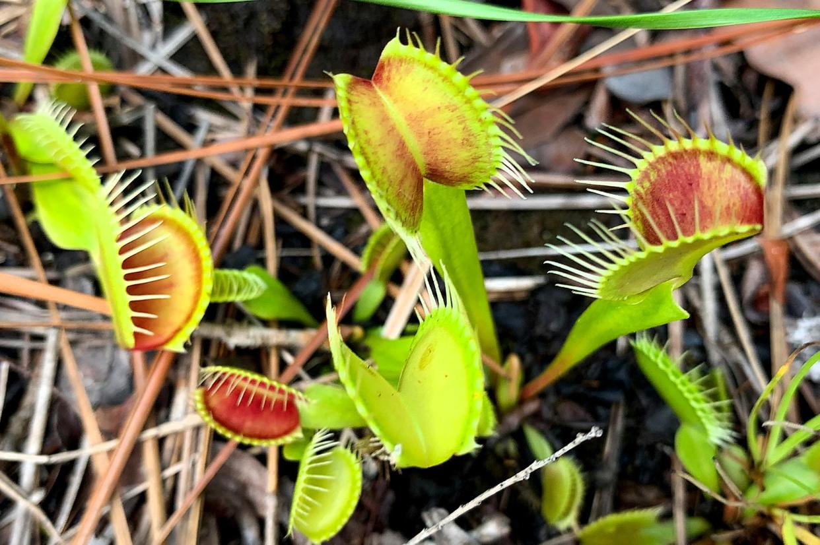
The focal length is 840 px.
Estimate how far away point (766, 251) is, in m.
0.199
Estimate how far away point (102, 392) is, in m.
0.184
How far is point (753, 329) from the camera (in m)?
0.199
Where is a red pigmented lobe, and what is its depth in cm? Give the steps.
Location: (692, 192)
Edges: (630, 203), (761, 189)
Span in the image = sqrt((761 - 630)^2 + (203 - 189)^2) = 132 px
Real span: about 2.1 cm
Depth = focal length * real span / span in the image = 840 * 2.1 / 132 = 13.4 cm
